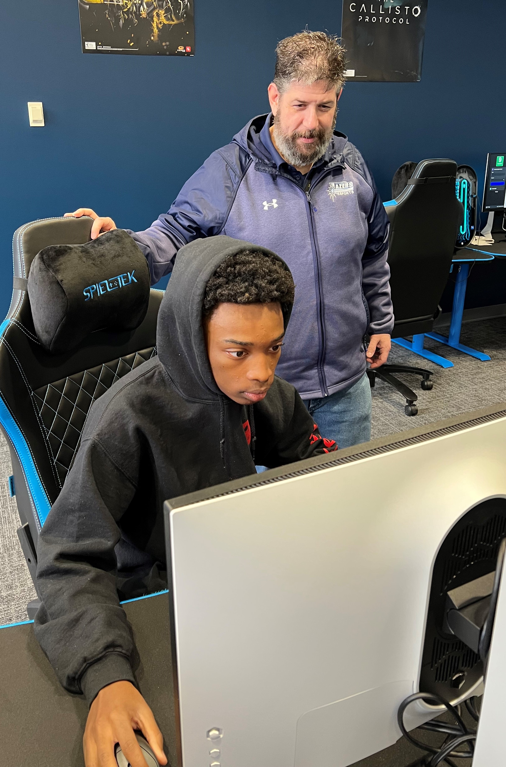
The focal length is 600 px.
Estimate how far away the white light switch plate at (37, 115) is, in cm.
287.5
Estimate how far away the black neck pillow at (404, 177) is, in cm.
367.6
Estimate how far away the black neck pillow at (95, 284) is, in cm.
116.8
